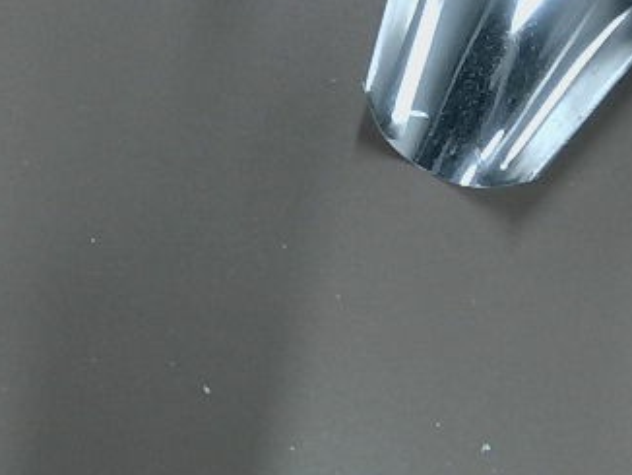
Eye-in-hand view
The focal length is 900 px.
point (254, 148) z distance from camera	332 millimetres
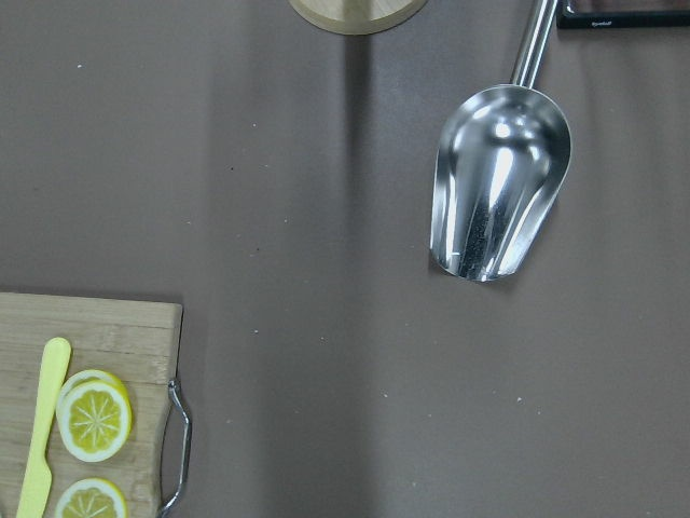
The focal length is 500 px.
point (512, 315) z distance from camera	397 millimetres
